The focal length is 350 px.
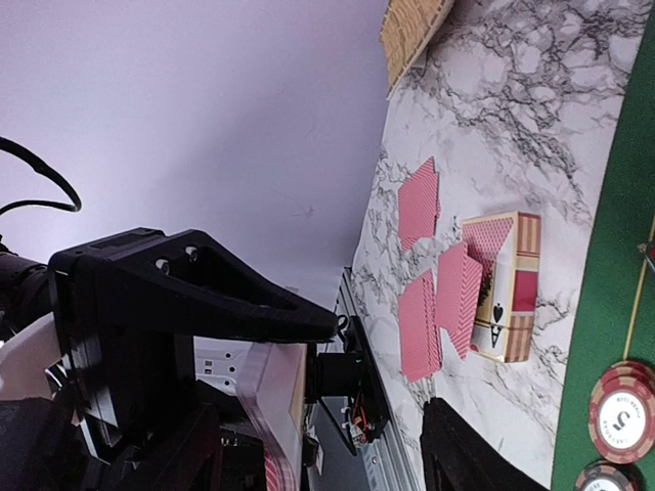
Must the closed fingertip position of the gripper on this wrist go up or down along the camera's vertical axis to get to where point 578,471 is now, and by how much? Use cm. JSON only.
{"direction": "down", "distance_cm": 6.4}

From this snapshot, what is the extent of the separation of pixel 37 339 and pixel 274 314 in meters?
0.089

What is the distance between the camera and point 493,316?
0.195 meters

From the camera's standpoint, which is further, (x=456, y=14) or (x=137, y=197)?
(x=137, y=197)

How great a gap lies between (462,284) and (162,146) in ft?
1.567

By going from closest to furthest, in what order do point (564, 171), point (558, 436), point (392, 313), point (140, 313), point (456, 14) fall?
point (140, 313) < point (558, 436) < point (564, 171) < point (456, 14) < point (392, 313)

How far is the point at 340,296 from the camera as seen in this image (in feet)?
2.156

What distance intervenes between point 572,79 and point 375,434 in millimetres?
417

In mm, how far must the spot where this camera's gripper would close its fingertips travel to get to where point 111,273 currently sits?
78

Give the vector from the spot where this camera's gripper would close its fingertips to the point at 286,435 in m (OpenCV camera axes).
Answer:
(-0.010, 0.001, -0.006)

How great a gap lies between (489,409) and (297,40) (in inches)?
19.76

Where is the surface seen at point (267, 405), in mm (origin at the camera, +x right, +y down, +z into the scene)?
(-13, 42, 84)

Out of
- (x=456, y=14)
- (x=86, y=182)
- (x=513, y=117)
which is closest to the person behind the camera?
(x=513, y=117)

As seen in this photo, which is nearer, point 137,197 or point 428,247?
point 428,247

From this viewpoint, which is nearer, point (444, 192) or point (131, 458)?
point (131, 458)

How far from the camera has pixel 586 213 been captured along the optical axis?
0.489 feet

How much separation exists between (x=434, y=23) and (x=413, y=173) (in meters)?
0.169

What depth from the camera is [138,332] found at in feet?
0.404

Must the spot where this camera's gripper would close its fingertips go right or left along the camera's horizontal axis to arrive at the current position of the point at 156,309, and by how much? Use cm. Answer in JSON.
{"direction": "left", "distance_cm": 5.2}

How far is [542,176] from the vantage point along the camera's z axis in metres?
0.185

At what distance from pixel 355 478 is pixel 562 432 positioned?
15.85 inches

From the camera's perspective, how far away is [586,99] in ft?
0.477

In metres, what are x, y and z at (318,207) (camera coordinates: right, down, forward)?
(0.000, -0.060, 0.586)

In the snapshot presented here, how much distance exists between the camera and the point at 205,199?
21.91 inches

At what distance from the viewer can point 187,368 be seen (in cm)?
16.8

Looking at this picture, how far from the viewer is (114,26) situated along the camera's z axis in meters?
0.401

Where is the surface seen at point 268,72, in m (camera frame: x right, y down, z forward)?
(-0.074, -0.251, 0.473)
